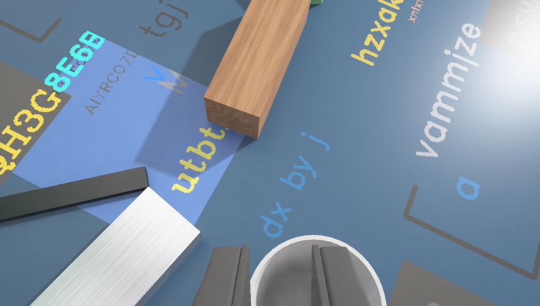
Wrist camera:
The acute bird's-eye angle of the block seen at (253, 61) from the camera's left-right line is 70 degrees.
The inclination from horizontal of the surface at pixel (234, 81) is 0 degrees.
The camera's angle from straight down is 22 degrees.
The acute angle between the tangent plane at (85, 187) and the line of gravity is 90 degrees.
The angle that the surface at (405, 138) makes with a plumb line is 90 degrees.
